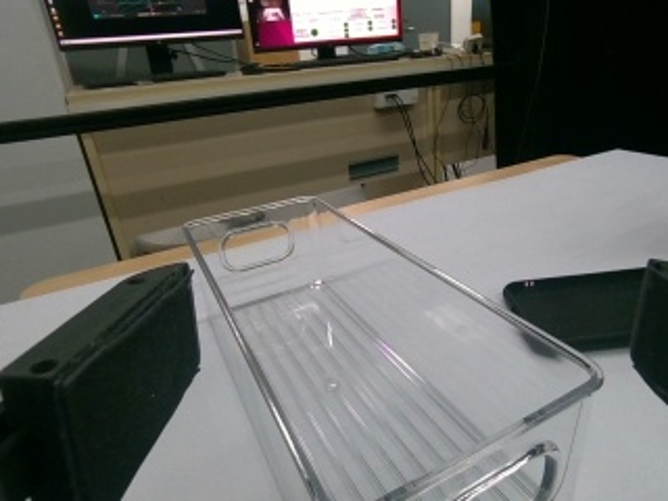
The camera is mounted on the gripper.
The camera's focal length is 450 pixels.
distance from camera to pixel x=239, y=76? A rough figure will do. Don't use digits.

one hundred forty-five centimetres

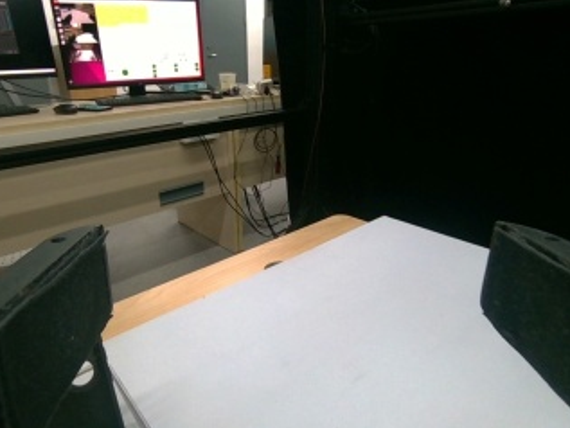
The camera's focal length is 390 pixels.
distance from camera to pixel x=311, y=153? A rough figure will do. Don't use digits.

one hundred sixty centimetres

